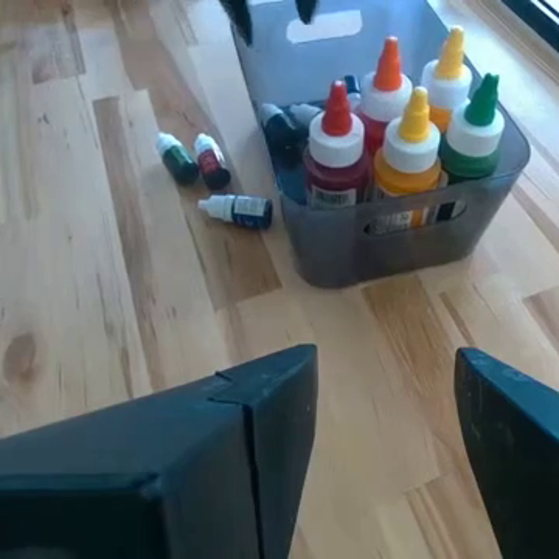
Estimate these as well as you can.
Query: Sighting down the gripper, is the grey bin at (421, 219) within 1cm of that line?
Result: No
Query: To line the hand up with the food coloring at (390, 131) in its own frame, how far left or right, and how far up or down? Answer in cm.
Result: It's 1.0cm to the right and 3.8cm up.
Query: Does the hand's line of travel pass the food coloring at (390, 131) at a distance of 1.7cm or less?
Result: No
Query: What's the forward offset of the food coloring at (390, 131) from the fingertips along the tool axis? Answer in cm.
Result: 14.6cm or so.
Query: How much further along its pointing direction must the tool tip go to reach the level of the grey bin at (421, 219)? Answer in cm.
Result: About 16.1cm.
